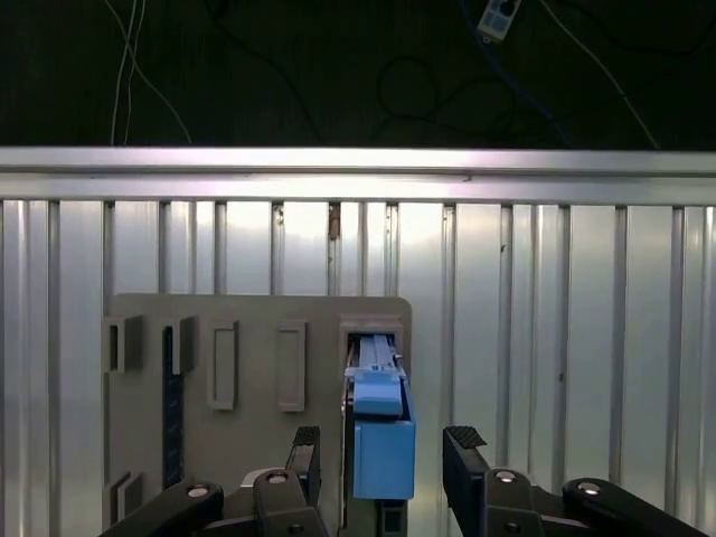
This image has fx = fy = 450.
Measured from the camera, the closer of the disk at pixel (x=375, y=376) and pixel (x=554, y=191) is the disk at pixel (x=375, y=376).
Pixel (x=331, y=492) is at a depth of 30.0 centimetres.
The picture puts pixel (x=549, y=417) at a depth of 30.9 centimetres.
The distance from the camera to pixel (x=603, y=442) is 30.8 centimetres.
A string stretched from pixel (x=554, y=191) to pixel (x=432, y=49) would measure 95.7 centimetres.
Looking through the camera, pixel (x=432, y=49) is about 111.5 centimetres away.
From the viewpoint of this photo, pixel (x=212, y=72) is 113.2 centimetres away.
